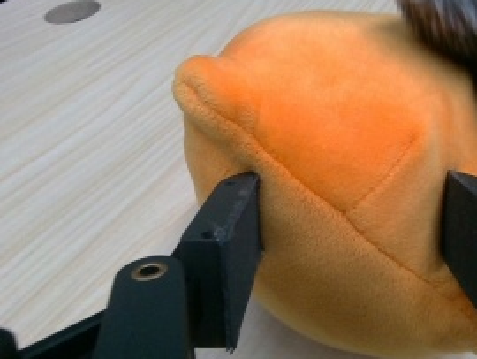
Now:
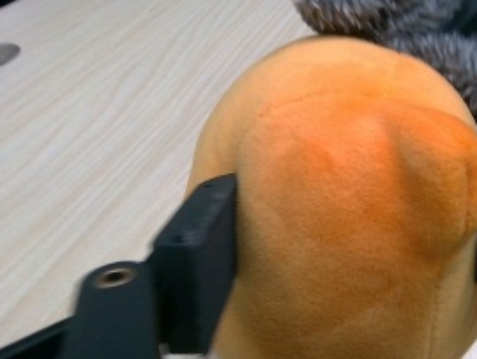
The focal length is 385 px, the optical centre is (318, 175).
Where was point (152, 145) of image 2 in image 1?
hidden
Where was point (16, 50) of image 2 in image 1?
[97, 6]
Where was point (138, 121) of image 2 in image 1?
hidden
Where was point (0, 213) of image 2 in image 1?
[76, 156]
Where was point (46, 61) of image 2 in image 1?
[124, 18]
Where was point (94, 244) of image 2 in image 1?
[162, 197]
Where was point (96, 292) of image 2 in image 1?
on the gripper
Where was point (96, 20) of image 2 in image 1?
out of view
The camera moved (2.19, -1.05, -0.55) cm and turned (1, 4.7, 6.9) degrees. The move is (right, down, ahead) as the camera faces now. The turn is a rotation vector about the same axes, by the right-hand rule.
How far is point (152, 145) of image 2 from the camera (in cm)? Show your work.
Same point in image 1: hidden, so can't triangulate
Estimated depth ≈ 25.6 cm
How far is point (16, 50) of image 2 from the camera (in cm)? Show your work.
Same point in image 1: (97, 6)
Lens distortion: small
Corrected for the turn = (97, 6) rotated by (-1, -4.7, -6.9) degrees = (35, 36)
Disparity in x = 35 - 16 = 19 px
Pixels from centre = 35 - 318 = -283 px
Depth = (focal length · move right - pixels from centre · move ahead) / disparity = (385 · 2.19 - (-283) · (-0.55)) / 19 = (843.15 - 155.65) / 19 = 687.5 / 19 = 36.2 cm
